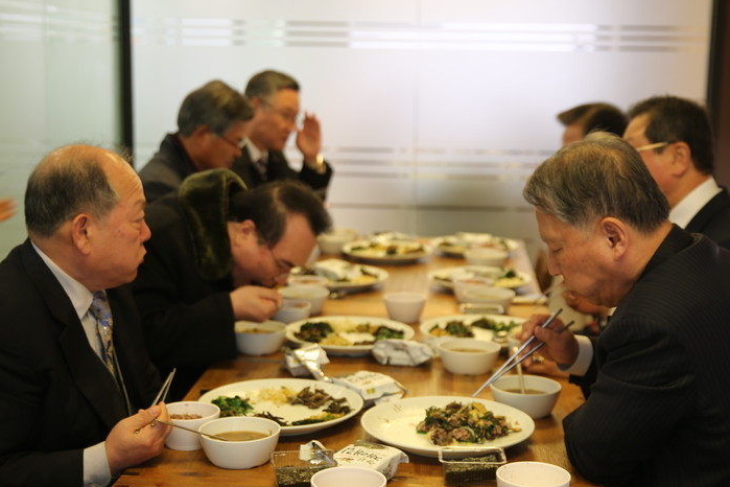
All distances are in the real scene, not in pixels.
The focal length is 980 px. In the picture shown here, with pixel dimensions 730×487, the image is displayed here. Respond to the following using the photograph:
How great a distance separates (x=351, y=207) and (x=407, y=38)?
3.14 ft

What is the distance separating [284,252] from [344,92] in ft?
8.74

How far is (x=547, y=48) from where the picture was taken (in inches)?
203

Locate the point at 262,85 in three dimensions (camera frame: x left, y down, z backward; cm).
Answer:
(48, -74, -460)

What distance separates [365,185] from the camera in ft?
17.6

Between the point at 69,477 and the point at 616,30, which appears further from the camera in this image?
the point at 616,30

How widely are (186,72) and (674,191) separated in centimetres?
313

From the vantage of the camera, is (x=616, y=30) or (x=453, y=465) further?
(x=616, y=30)

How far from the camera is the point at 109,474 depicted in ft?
6.03

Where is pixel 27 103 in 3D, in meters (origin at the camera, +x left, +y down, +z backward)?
(1.42, -0.59, -4.20)

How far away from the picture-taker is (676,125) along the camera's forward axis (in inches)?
116

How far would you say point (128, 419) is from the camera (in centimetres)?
183

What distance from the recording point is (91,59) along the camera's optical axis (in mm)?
4947

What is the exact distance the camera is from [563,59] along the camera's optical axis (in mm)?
5155

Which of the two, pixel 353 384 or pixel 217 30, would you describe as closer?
pixel 353 384

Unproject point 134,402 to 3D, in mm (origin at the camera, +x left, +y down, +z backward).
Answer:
(541, 373, -2312)

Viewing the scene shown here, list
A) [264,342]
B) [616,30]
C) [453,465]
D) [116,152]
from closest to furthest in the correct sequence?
[453,465], [116,152], [264,342], [616,30]

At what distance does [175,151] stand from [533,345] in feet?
6.28

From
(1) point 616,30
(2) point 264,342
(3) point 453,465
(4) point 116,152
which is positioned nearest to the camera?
(3) point 453,465

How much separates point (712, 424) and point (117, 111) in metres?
4.15

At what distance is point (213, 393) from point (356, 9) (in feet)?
11.1

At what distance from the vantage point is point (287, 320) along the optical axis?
293 cm

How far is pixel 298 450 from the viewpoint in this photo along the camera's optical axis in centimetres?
190
